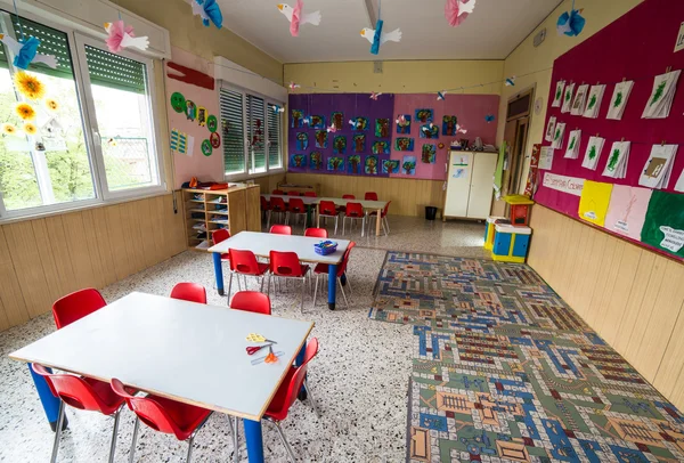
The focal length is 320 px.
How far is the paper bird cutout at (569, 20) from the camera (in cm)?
286.4
